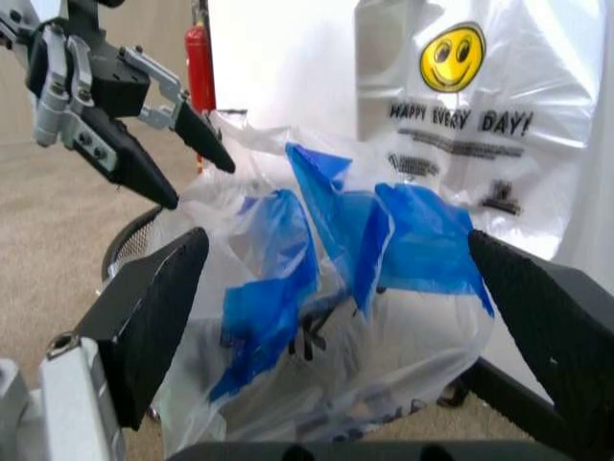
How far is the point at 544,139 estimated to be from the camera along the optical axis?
0.314m

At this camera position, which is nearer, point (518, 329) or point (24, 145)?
point (518, 329)

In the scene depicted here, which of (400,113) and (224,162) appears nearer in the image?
(224,162)

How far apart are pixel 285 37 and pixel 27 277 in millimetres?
739

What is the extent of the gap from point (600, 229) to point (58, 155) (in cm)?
195.7

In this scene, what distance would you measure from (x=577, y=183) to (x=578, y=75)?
75mm

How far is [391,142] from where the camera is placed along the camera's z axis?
1.659 feet

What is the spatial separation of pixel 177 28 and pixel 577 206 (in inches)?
88.49

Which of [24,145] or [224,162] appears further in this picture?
[24,145]

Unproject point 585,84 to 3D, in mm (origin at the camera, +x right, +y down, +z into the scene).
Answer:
(258, -103, 283)

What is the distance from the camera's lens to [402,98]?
0.479 meters

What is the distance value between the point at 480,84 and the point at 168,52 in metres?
2.101

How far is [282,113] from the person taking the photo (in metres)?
0.738

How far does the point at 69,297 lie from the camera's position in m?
0.679

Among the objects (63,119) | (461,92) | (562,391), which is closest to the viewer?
(562,391)

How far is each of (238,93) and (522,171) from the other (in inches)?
28.64

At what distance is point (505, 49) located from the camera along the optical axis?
1.079 feet

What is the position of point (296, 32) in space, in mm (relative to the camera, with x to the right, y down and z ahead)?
(-17, -315, 644)

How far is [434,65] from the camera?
1.381 ft

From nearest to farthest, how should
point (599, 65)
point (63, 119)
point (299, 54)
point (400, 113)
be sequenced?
1. point (63, 119)
2. point (599, 65)
3. point (400, 113)
4. point (299, 54)

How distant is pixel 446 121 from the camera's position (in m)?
0.406

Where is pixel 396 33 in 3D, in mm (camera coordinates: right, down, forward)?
(134, -221, 453)

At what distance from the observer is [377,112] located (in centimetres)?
50.5
